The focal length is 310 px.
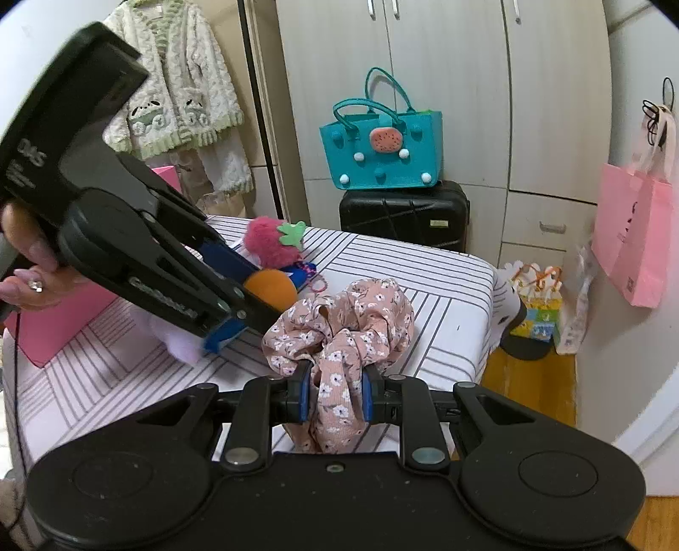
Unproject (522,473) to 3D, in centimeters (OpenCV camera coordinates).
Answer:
(3.6, 3.5, 4.6)

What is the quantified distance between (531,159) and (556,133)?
0.12 metres

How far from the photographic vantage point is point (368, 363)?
0.417 ft

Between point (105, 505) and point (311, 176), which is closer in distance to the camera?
point (105, 505)

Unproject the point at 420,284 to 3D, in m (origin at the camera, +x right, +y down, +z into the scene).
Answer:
(0.074, -0.009, 0.269)

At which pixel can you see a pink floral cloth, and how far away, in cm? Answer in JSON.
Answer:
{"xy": [344, 335], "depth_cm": 13.2}

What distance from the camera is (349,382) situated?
0.386 ft

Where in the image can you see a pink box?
[55,322]

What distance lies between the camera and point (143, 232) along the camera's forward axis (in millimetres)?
121

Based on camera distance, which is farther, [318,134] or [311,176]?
[311,176]

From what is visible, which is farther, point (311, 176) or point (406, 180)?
point (311, 176)

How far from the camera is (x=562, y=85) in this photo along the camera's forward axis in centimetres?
57.0

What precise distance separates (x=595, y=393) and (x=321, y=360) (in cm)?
93.1

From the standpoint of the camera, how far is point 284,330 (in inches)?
5.70

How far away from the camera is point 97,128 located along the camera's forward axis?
4.77 inches

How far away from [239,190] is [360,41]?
30.86 inches

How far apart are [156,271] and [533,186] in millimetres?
1021

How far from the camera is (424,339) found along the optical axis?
216mm

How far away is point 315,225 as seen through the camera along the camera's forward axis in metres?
1.17
